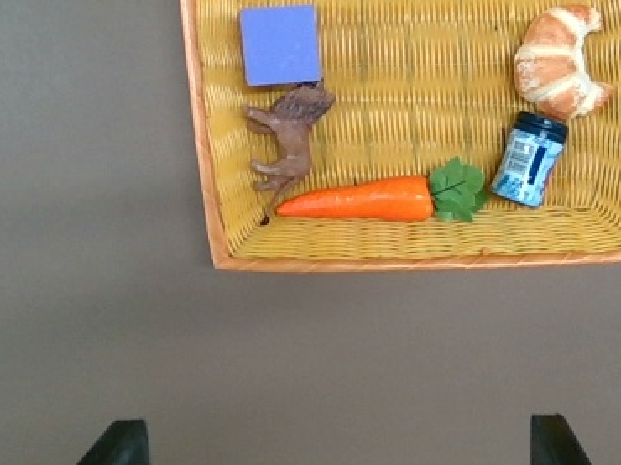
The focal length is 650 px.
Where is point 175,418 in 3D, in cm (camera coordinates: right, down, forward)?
(-13.2, 18.5, 67.9)

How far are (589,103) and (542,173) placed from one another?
7.4 cm

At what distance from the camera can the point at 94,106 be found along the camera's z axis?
24.27 inches

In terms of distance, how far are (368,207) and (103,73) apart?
10.70 inches

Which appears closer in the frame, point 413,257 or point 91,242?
point 413,257

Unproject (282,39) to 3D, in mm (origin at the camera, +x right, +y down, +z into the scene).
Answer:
(-22, -155, 518)

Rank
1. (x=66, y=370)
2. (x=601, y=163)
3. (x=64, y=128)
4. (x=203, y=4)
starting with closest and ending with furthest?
1. (x=203, y=4)
2. (x=601, y=163)
3. (x=64, y=128)
4. (x=66, y=370)

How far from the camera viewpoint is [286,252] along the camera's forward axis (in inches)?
22.70

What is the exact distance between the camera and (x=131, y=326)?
0.66 meters

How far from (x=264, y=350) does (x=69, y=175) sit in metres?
0.25

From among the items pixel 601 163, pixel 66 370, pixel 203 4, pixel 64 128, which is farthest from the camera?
pixel 66 370

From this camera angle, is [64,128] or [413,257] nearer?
[413,257]

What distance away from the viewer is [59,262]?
653 mm

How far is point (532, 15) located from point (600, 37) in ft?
0.20

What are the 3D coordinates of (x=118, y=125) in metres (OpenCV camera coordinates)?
(-0.176, -0.100, 0.618)

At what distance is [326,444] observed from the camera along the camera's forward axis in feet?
2.20

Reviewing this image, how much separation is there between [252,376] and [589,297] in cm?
34.1

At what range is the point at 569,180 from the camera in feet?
1.92

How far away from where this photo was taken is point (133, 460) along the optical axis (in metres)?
0.15

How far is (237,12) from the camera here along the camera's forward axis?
1.874 feet

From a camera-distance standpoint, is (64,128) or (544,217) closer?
(544,217)

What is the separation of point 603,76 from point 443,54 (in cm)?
14.5

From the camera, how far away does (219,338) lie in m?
0.66
